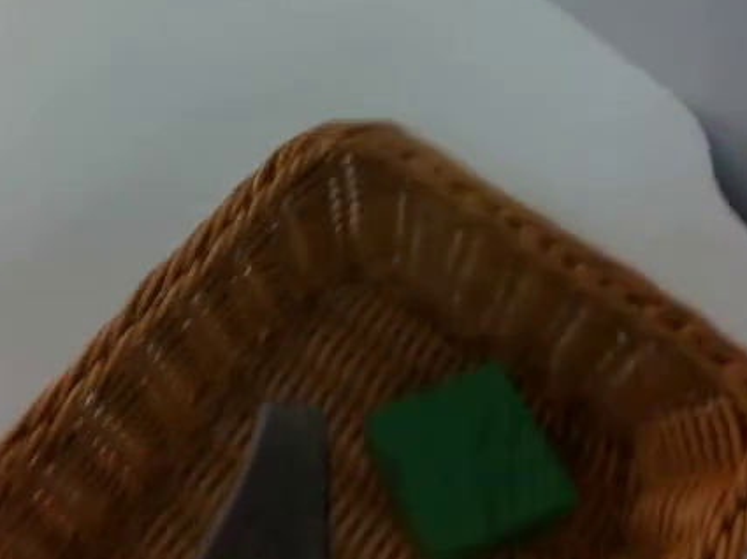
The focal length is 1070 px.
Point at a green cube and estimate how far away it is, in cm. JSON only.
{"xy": [471, 473], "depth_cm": 33.1}
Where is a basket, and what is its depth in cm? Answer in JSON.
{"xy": [362, 271], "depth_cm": 42.1}
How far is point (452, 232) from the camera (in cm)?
38.8
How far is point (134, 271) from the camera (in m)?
0.44
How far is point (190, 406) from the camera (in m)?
0.39
